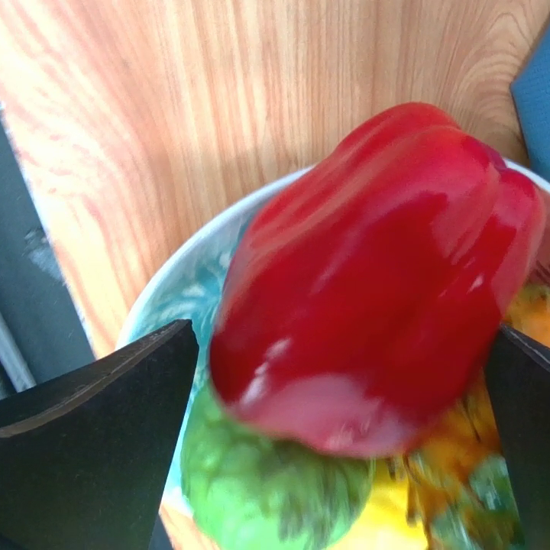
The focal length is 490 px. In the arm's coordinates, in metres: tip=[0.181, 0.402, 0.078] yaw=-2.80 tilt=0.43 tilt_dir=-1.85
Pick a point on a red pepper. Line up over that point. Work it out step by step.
Red pepper: at (381, 262)
Where the gripper would land: (337, 330)
Error right in the image: about 0.004 m
Error up in the image: about 0.036 m
Image right, in the arm's axes = (cos(yaw), sin(yaw)) = (cos(-2.80), sin(-2.80)) = (-0.942, -0.335)
Image up, in the arm's axes = (-sin(yaw), cos(yaw)) = (0.335, -0.942)
Move = error right * image right + error up * image up = 0.004 * (-0.942, -0.335) + 0.036 * (0.335, -0.942) = (0.008, -0.035) m
Target = tip + move = (0.181, 0.402) + (0.008, -0.035) = (0.189, 0.367) m
Length of the move = sqrt(0.008^2 + (-0.035)^2) = 0.036 m
Already lined up (within 0.02 m)? 0.036 >= 0.02, so no
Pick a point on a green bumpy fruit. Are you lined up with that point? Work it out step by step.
Green bumpy fruit: at (276, 495)
Where the gripper would land: (337, 330)
Error right in the image: about -0.026 m
Error up in the image: about -0.043 m
Image right, in the arm's axes = (cos(yaw), sin(yaw)) = (cos(-2.80), sin(-2.80)) = (-0.942, -0.335)
Image up, in the arm's axes = (-sin(yaw), cos(yaw)) = (0.335, -0.942)
Move = error right * image right + error up * image up = -0.026 * (-0.942, -0.335) + (-0.043) * (0.335, -0.942) = (0.010, 0.049) m
Target = tip + move = (0.181, 0.402) + (0.010, 0.049) = (0.191, 0.451) m
Length of the move = sqrt(0.010^2 + 0.049^2) = 0.050 m
Lined up (within 0.02 m)? 0.050 >= 0.02, so no
